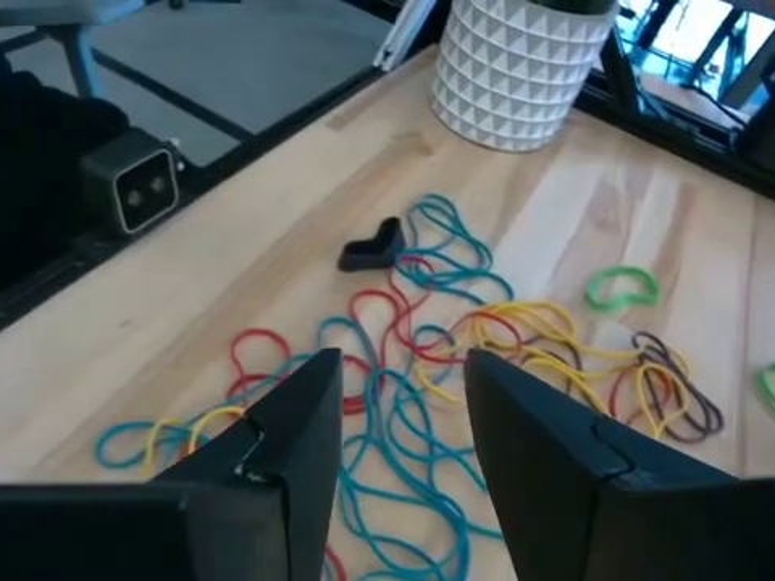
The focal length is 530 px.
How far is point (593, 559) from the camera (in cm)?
6.3
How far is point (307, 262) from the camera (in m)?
0.34
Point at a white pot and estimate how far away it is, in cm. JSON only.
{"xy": [522, 47], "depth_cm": 40.3}
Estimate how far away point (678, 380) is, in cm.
32.9
